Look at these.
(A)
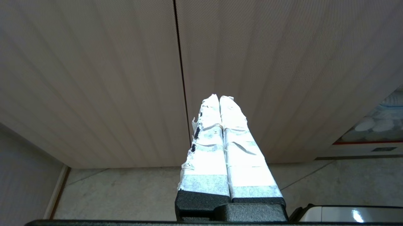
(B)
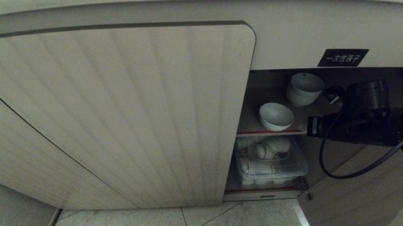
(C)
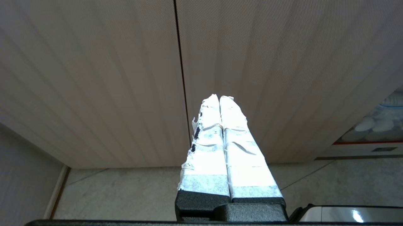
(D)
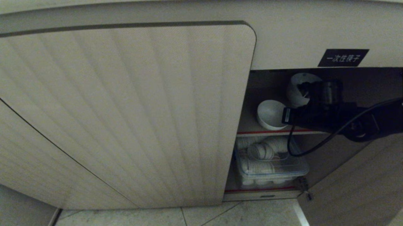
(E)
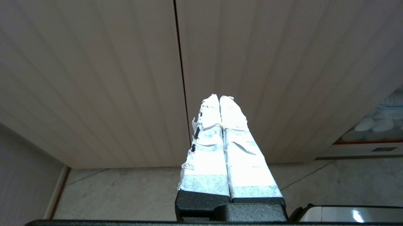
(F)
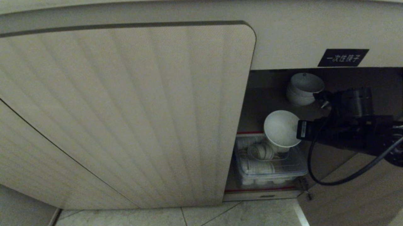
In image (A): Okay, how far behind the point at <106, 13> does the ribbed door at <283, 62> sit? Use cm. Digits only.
7.5
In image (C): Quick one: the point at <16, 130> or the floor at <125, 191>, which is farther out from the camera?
floor at <125, 191>
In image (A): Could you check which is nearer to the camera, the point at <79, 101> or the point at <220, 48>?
point at <220, 48>
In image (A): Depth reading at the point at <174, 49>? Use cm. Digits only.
29.6
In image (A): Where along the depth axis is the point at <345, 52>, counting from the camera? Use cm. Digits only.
31.2
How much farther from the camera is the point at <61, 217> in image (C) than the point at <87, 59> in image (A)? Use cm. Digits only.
36.3
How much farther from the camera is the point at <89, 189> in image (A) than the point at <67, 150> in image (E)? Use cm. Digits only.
12.4
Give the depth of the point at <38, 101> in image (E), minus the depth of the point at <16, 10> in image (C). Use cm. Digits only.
14.6
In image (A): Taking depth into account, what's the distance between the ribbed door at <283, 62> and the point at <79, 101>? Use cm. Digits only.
37.8
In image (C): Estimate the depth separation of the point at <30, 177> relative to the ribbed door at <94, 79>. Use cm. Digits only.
24.3
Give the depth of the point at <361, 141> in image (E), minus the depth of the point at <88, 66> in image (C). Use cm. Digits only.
37.8
